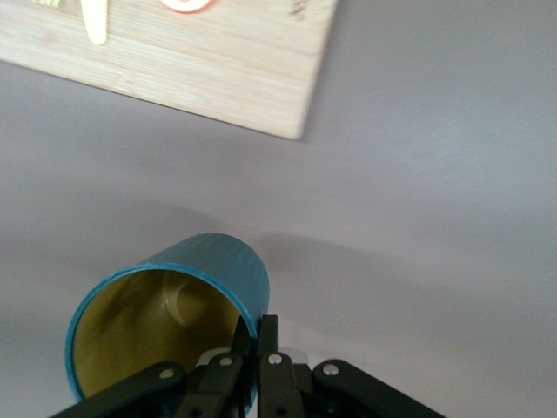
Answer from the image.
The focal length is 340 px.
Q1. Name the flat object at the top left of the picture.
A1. A light wooden board

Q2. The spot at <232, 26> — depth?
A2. Approx. 9.6 inches

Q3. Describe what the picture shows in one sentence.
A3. A black gripper holds the rim of a tilted blue cup with a yellowish inside above a plain grey surface, with part of a light wooden board at the top left.

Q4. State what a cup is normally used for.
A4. A cup is normally used for holding drinks.

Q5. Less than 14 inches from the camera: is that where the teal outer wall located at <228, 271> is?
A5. Yep

